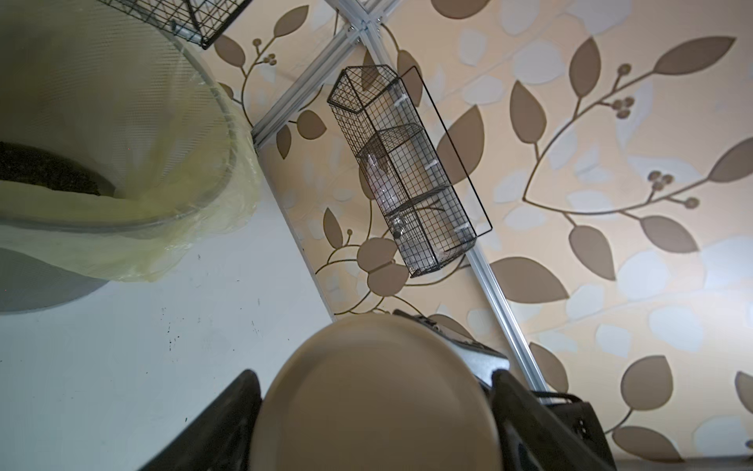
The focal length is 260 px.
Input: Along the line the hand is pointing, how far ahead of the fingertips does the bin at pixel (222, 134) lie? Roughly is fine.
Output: 26 cm forward.
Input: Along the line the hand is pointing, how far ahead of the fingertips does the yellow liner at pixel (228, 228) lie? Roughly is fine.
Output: 21 cm forward.
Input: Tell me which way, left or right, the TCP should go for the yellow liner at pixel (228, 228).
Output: For the yellow liner at pixel (228, 228), it's left.
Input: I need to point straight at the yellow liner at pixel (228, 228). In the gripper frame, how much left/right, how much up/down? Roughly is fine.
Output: Move the gripper 17 cm left and 4 cm down.
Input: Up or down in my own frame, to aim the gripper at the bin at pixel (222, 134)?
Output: In gripper coordinates, the vertical direction toward the bin at pixel (222, 134) is up.
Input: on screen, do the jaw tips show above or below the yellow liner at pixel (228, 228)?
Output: In the photo, the jaw tips are below the yellow liner at pixel (228, 228).
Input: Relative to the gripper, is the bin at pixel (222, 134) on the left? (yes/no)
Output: yes
